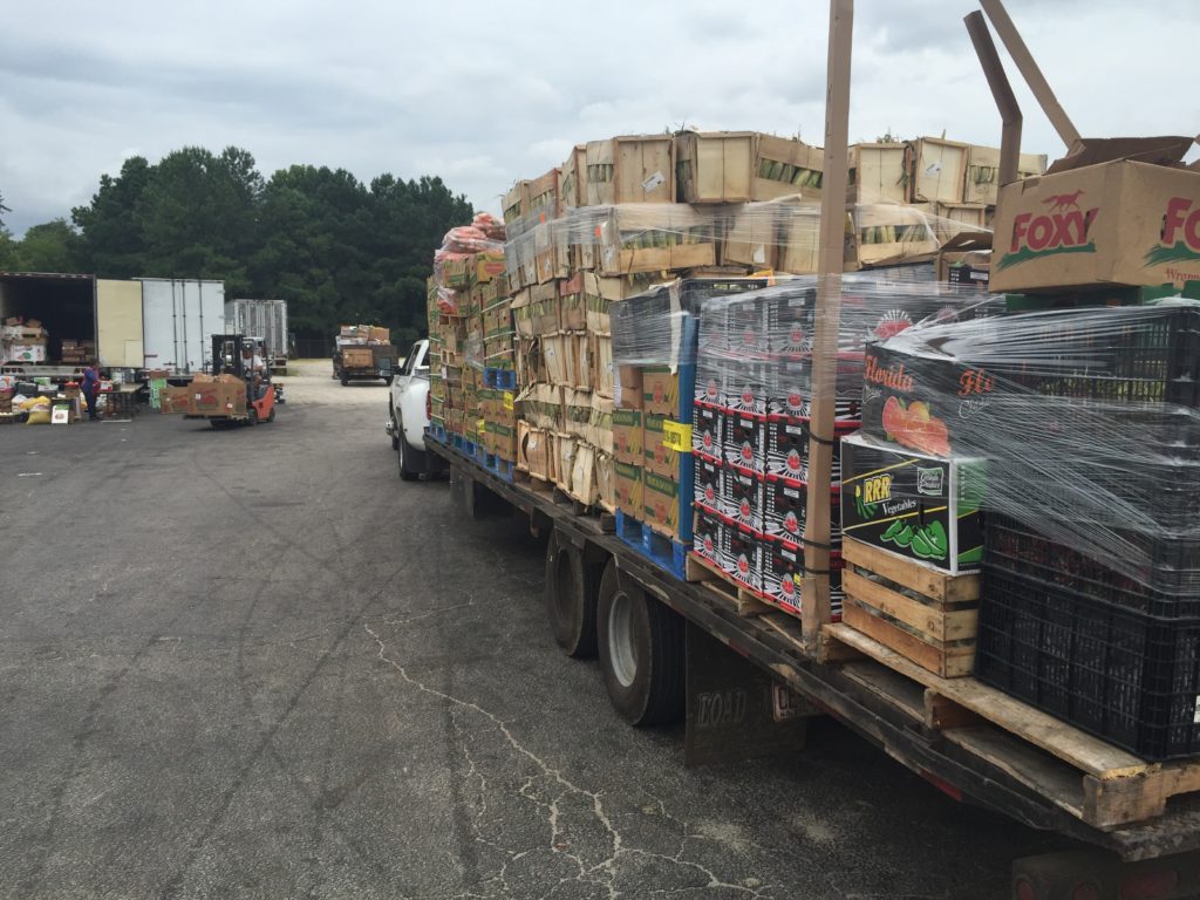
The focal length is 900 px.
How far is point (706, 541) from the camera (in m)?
3.899
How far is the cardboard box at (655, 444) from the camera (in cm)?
432.4
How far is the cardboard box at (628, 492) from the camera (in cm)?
474.2
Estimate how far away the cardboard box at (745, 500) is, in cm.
352.5
